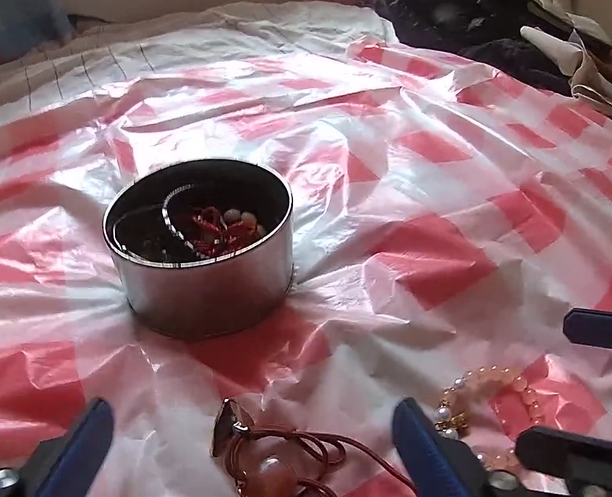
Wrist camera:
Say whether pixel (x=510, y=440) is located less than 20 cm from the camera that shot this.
yes
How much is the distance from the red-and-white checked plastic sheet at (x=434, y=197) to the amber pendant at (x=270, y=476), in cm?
It's about 20.0 cm.
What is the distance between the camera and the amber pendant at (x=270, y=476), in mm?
The depth is 112 mm.
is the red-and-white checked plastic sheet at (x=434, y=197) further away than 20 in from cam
no
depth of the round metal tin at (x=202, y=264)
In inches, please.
Around 5.8 in.
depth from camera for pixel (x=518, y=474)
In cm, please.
Somewhere near 11.6 cm.
